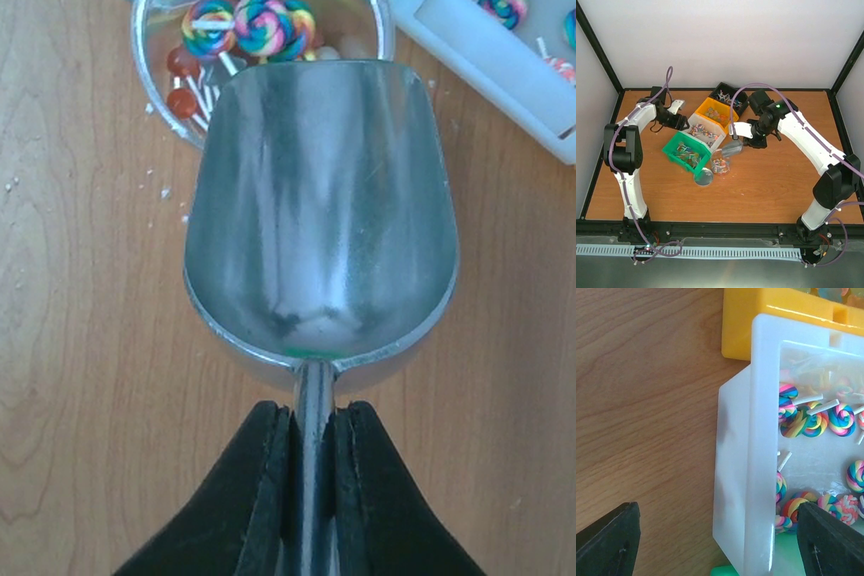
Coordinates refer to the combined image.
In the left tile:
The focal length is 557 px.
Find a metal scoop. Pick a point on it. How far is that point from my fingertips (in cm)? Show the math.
Where the fingertips would meet: pixel (315, 432), depth ≈ 9.5 cm
Metal scoop: pixel (316, 208), depth ≈ 11.2 cm
Forward = object depth - fingertip depth = 11.2 - 9.5 = 1.7 cm
Right of the fingertips ≈ 0.0 cm
Down from the fingertips ≈ -3.9 cm
Straight-line distance = sqrt(forward^2 + right^2 + down^2) = sqrt(1.7^2 + 0.0^2 + (-3.9)^2) = 4.3 cm
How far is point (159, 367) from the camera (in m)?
0.276
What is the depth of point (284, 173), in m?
0.116
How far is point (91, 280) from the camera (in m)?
0.269
